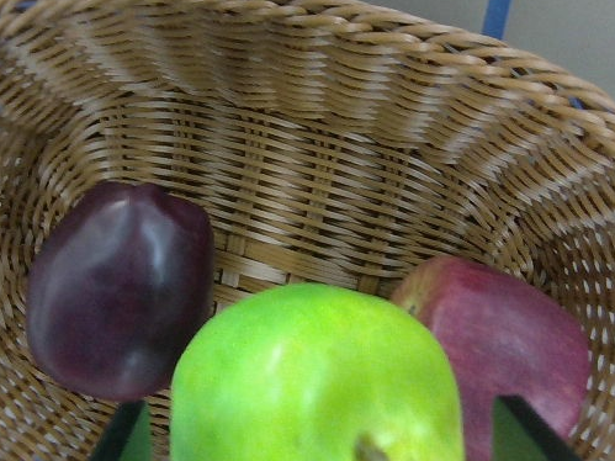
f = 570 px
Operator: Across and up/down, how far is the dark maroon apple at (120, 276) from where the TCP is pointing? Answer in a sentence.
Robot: Centering the claw on the dark maroon apple at (120, 276) means moving it 2.8 inches left and 0.9 inches up.
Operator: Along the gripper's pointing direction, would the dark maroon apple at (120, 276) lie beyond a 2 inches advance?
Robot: yes
